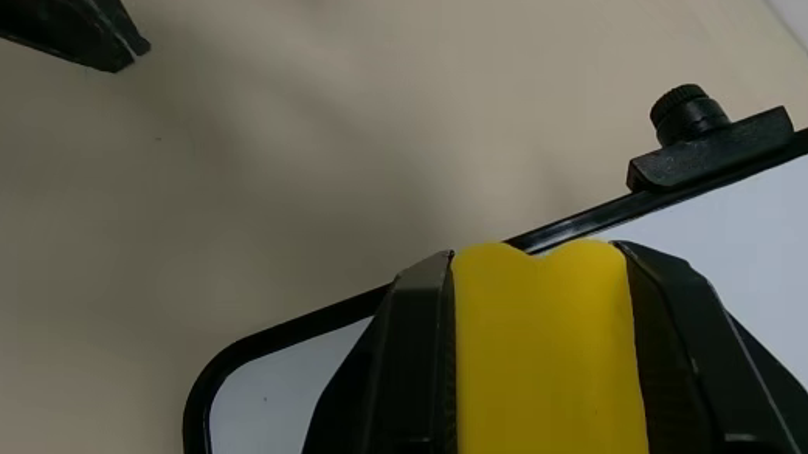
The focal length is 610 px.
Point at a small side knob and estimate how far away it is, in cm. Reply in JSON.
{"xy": [686, 115], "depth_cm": 12.8}
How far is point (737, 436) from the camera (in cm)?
6.1
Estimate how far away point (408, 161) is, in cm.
20.9
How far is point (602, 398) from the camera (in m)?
0.083
